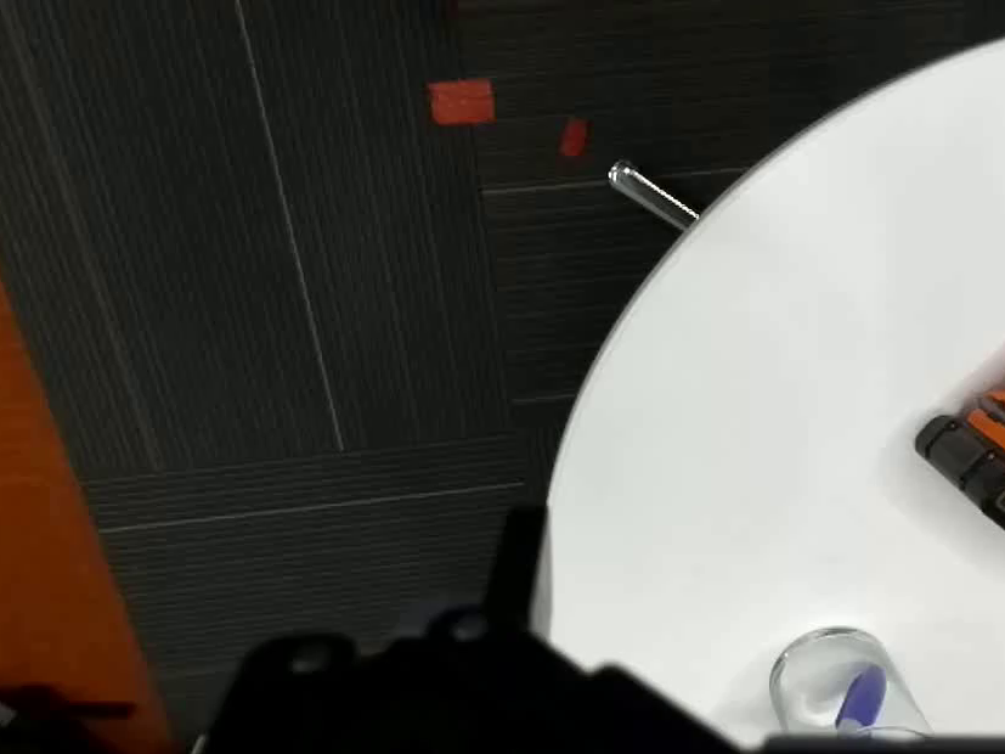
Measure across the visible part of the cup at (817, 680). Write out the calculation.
True size: about 8.0 cm
Endpoints: (769, 678), (907, 685)
Size in the image = sqrt((907 - 769)^2 + (685 - 678)^2) = 138 px
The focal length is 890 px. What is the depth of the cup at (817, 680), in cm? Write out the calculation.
Depth = focal length * true size / size in the image = 890 * 8.0 / 138 = 51.6 cm
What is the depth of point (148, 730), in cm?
134.7
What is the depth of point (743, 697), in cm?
56.2
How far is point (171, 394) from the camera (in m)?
1.13
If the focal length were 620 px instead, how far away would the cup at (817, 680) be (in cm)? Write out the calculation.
Depth = focal length * true size / size in the image = 620 * 8.0 / 138 = 35.9 cm
